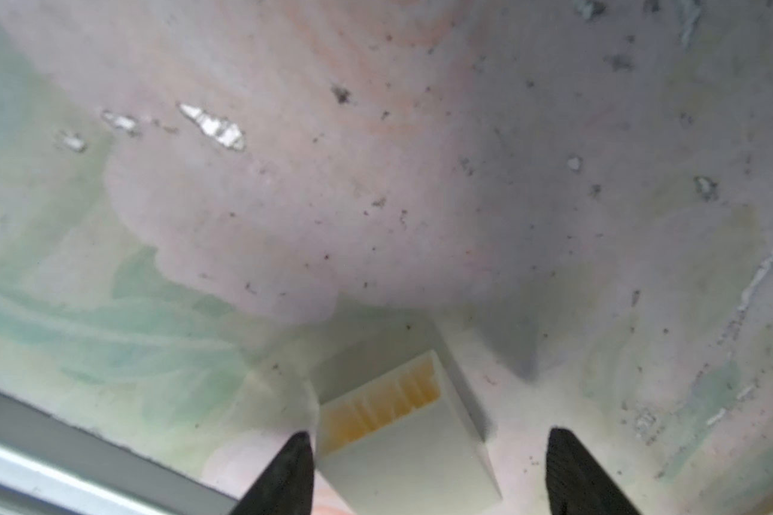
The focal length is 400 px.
Euclidean distance to the cream brick at pixel 403,451 from fingertips (mm): 8
